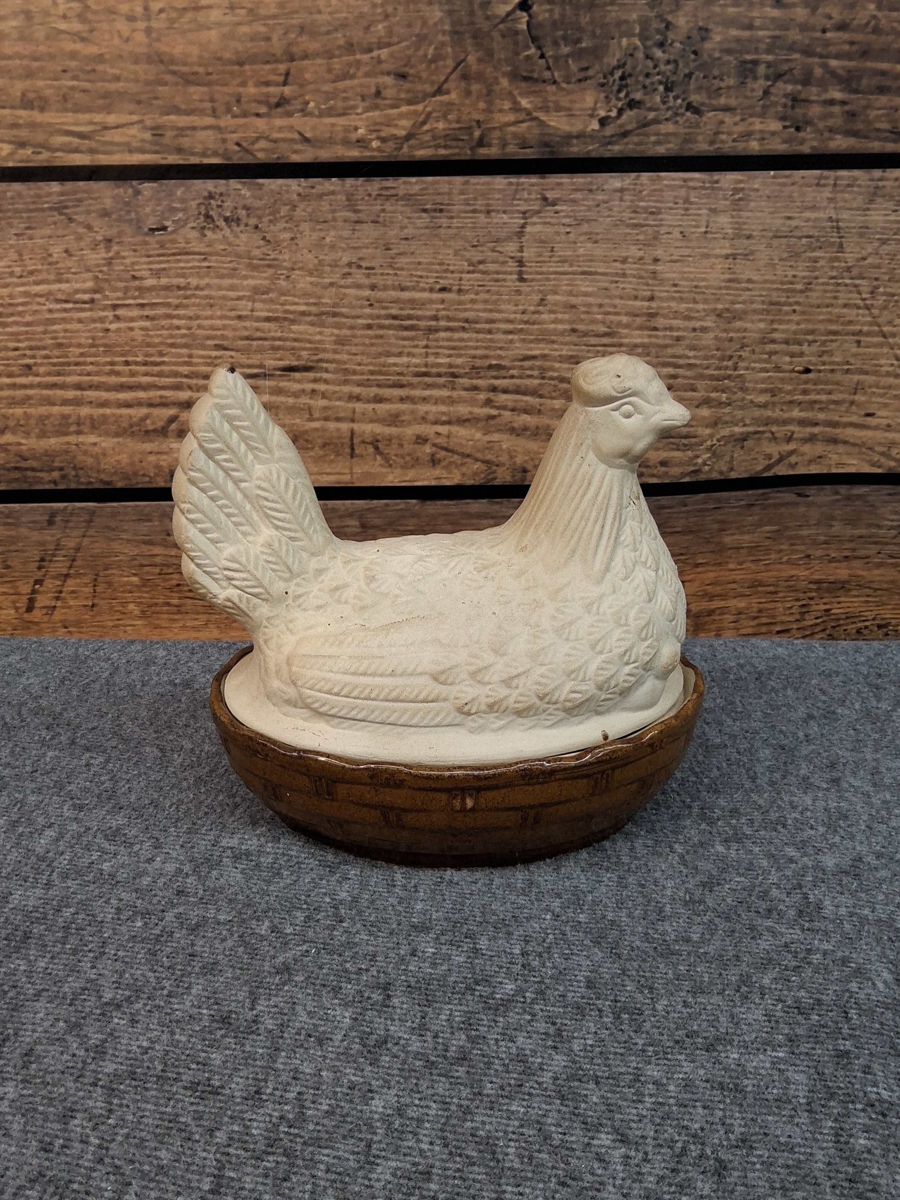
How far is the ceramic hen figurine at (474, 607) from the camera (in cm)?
35.4
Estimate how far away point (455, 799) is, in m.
0.365
